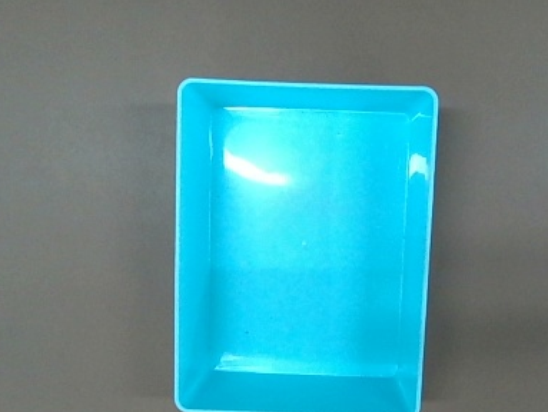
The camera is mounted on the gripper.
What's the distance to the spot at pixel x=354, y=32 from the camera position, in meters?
0.61 meters
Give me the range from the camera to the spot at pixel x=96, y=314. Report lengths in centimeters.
65 centimeters
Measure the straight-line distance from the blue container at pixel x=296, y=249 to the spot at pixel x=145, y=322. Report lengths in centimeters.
19 centimeters
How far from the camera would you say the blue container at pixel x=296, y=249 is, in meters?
0.62 meters
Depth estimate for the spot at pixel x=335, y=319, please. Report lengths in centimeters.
62 centimeters
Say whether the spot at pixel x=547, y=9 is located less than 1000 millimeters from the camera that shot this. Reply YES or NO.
YES
